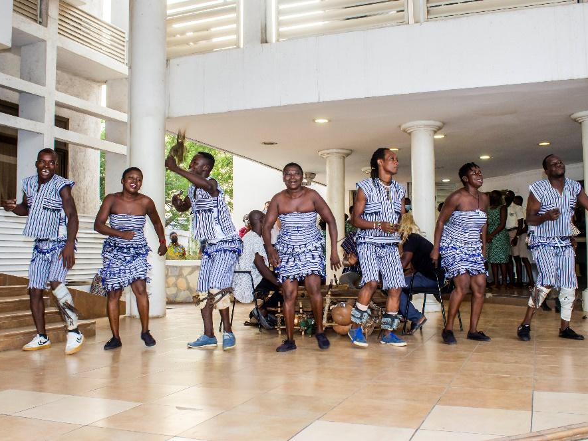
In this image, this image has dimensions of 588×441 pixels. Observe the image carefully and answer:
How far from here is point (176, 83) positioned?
9.34 meters

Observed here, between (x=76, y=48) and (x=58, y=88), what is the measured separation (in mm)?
1269

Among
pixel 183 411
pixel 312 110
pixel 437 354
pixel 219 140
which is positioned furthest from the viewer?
pixel 219 140

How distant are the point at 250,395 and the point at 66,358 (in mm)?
2239

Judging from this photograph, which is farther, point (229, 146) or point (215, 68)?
point (229, 146)

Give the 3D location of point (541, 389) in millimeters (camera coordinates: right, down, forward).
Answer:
(1551, 1057, 3837)

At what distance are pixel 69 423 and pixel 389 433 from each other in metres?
1.63

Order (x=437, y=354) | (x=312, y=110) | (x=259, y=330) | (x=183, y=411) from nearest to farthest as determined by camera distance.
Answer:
1. (x=183, y=411)
2. (x=437, y=354)
3. (x=259, y=330)
4. (x=312, y=110)

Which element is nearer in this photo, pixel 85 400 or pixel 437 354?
pixel 85 400

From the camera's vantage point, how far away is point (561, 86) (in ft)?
25.4

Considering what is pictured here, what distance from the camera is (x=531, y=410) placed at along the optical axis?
331 cm

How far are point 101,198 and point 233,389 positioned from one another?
31700mm

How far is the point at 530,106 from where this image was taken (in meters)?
8.85

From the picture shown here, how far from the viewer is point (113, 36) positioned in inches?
468

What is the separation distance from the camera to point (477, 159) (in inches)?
528

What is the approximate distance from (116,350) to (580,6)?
6604 mm

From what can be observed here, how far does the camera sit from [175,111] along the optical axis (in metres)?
9.30

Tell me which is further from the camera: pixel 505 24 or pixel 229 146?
pixel 229 146

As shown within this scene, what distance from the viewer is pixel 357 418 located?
3188mm

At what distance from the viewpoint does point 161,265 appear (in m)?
8.98

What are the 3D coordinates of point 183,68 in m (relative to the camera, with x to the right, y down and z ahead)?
(-1.68, -2.32, 9.32)

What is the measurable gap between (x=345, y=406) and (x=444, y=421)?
0.58m

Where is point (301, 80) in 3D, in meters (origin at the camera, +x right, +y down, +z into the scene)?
(0.11, -1.95, 8.52)
